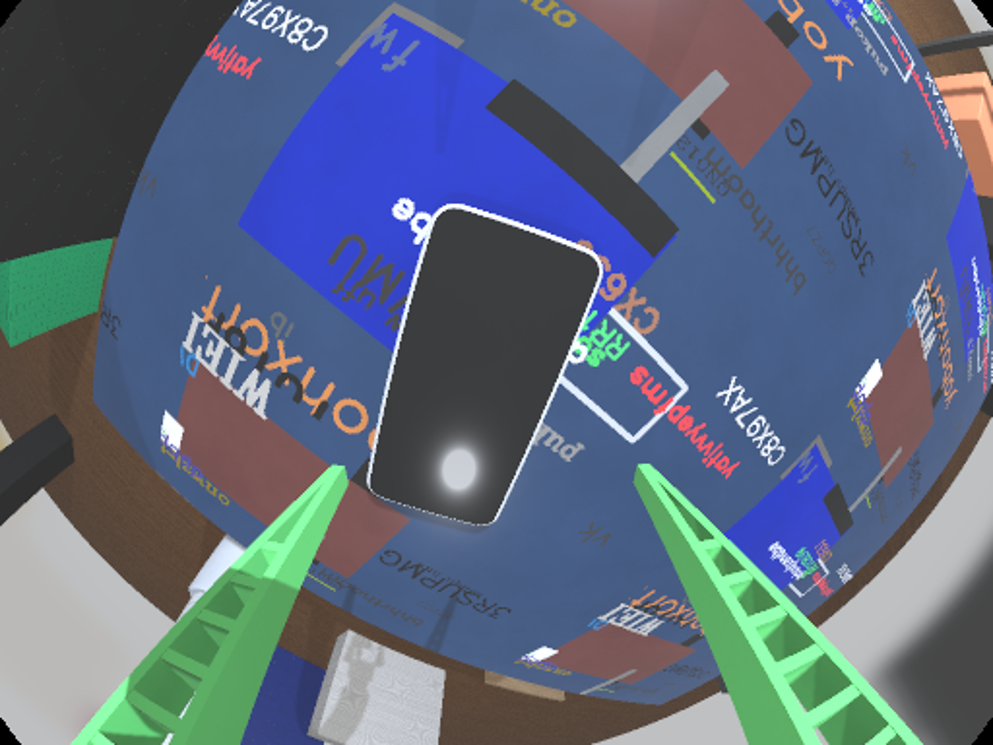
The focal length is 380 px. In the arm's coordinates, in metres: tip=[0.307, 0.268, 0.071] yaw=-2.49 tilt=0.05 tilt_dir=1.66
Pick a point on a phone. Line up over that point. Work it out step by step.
Phone: pixel (478, 361)
Spot straight below the gripper: (495, 354)
Gap right in the image ≈ -0.007 m
Gap up in the image ≈ -0.003 m
Image right, in the arm's axes = (cos(yaw), sin(yaw)) = (cos(-2.49), sin(-2.49)) = (-0.795, -0.606)
Image up, in the arm's axes = (-sin(yaw), cos(yaw)) = (0.606, -0.795)
Move = gap right × image right + gap up × image up = -0.007 × (-0.795, -0.606) + (-0.003) × (0.606, -0.795) = (0.004, 0.007) m
Goal = tip + move = (0.307, 0.268) + (0.004, 0.007) = (0.311, 0.275) m
Distance to move = √(0.004² + 0.007²) = 0.008 m
Lined up already (within 0.02 m)? 0.008 < 0.02, so yes
